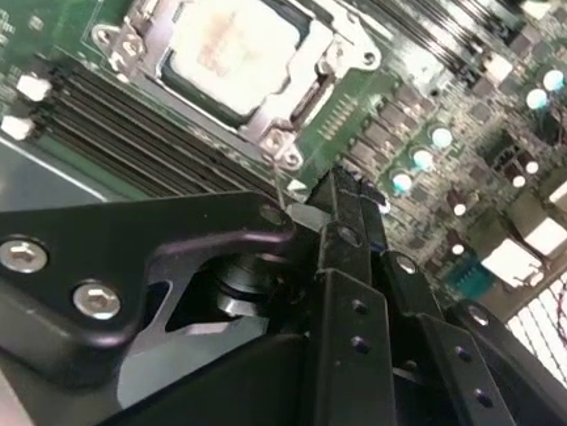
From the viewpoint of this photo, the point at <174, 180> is 246 mm away.
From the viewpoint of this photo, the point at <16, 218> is 77 mm away.
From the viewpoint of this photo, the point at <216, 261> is 105 mm away.
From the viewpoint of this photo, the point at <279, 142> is 228 mm away.
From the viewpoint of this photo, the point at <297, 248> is 113 mm away.
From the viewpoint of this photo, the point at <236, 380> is 73 mm away.
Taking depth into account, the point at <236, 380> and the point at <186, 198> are 40 mm apart.
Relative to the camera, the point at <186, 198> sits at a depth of 101 mm.
